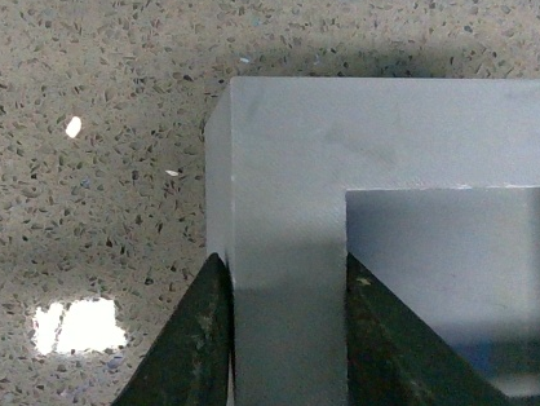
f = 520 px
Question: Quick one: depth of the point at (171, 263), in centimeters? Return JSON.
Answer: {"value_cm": 16.3}

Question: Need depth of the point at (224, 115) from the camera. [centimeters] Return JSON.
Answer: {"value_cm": 9.7}

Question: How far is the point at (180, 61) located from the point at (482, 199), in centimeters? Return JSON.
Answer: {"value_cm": 9.9}

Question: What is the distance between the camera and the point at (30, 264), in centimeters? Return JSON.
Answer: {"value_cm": 15.5}

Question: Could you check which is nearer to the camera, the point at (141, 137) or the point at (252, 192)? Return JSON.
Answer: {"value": "point at (252, 192)"}

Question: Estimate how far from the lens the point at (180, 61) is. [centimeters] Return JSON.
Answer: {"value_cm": 16.1}

